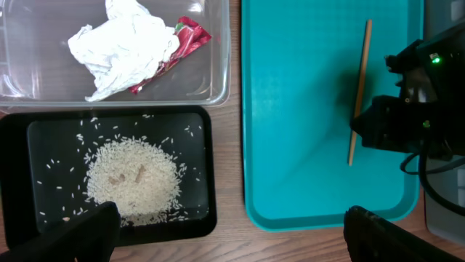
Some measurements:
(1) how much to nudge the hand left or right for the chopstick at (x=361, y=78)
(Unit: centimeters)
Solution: right: 21.3 centimeters
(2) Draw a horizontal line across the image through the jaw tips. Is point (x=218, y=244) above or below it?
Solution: below
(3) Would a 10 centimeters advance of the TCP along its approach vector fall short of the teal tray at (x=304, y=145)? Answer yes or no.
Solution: yes
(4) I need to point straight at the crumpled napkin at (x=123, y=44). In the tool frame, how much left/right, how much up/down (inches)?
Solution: left: 5.6 inches / up: 1.6 inches
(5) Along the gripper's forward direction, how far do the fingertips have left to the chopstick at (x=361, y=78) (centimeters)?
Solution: 31.8 centimeters
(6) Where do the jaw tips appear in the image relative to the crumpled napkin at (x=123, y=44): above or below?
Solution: below
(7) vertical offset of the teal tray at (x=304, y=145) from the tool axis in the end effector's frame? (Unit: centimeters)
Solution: down: 11.8 centimeters
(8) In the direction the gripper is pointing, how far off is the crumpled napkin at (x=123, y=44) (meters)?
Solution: 0.251 meters
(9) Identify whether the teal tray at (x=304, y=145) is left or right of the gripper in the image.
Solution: right
